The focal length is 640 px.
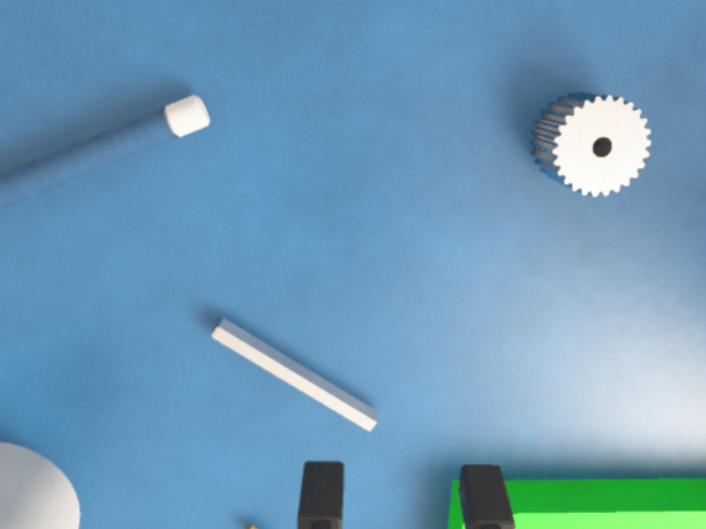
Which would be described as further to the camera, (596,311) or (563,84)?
(596,311)

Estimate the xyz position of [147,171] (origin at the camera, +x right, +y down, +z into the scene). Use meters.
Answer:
(-0.066, -0.030, 0.206)

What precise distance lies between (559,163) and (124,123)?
0.442 feet

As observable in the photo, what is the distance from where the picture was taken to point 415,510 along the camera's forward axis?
253mm

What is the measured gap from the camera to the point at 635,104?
21.0cm

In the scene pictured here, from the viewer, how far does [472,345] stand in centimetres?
23.3

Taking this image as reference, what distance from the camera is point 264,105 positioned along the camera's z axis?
0.202m

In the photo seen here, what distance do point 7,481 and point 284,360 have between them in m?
0.098

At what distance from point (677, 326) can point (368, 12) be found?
6.22 inches

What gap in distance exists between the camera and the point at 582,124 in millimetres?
189

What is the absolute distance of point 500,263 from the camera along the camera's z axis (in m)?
0.224

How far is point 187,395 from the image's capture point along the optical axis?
23.1cm

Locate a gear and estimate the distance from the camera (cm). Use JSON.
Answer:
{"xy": [575, 136], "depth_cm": 19.0}

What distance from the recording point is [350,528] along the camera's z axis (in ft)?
0.833

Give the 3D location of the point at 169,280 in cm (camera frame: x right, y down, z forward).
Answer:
(-6.2, 0.5, 21.8)

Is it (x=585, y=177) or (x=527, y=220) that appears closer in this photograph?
(x=585, y=177)

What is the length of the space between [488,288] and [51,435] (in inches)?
6.49
